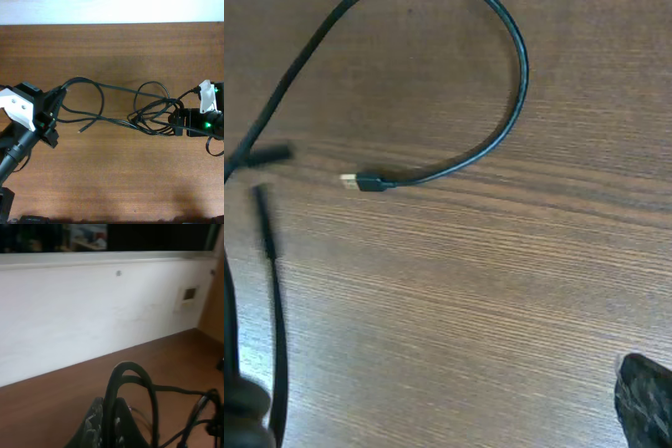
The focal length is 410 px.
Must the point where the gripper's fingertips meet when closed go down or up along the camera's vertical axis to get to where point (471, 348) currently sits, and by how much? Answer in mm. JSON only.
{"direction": "down", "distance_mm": 50}

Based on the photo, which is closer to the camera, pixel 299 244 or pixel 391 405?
pixel 391 405

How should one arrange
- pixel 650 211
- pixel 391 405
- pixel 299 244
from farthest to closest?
pixel 299 244, pixel 391 405, pixel 650 211

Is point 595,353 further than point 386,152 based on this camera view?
No

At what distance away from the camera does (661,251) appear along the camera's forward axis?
251 millimetres

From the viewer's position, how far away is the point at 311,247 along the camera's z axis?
308 mm

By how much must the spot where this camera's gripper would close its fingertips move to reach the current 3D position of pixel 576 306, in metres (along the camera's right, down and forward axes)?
(0.087, 0.018, 0.166)

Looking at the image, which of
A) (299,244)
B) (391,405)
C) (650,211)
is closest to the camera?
(650,211)

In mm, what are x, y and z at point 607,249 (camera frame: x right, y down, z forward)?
(99, 16, 258)

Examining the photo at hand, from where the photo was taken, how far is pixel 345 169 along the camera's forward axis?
304mm

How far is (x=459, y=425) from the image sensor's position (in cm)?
27.3

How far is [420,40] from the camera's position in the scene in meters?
0.30

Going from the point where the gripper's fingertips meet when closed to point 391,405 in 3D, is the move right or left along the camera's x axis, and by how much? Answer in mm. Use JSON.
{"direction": "left", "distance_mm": 35}

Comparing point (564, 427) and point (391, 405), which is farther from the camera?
point (391, 405)

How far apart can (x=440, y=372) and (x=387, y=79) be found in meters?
0.21

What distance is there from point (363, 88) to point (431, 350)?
199mm

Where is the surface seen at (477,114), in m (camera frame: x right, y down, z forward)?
(0.020, -0.076, 0.282)

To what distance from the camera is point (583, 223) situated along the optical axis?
0.26 metres

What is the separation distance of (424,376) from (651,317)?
15.1cm

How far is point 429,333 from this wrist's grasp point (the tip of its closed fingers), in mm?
192

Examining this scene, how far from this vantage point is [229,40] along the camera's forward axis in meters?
0.34

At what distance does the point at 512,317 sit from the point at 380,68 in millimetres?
205

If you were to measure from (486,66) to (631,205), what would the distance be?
133 millimetres

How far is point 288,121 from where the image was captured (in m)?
0.32

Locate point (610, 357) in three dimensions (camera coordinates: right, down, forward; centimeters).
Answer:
(9.9, 8.2, 25.4)

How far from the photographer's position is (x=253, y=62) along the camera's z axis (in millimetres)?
331

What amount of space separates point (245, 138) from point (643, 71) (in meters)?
0.30
